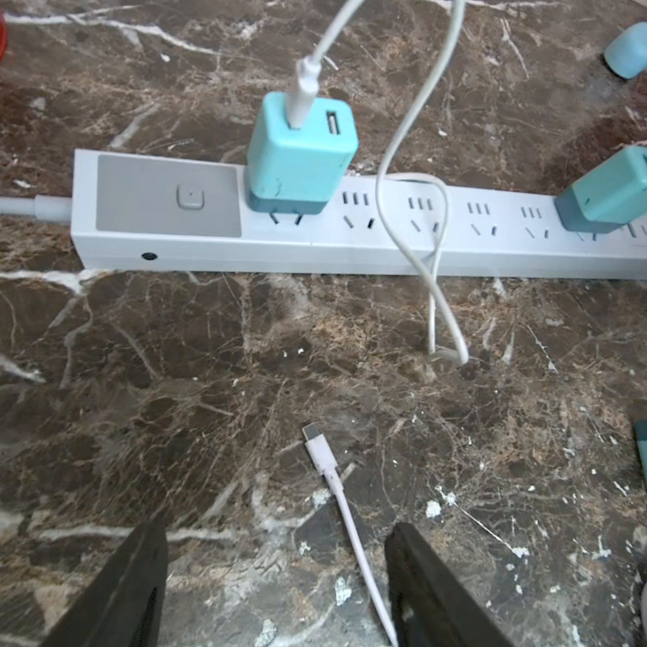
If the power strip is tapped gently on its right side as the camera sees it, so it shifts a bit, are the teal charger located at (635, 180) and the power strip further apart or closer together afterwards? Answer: further apart
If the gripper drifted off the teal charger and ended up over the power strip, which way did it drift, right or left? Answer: left
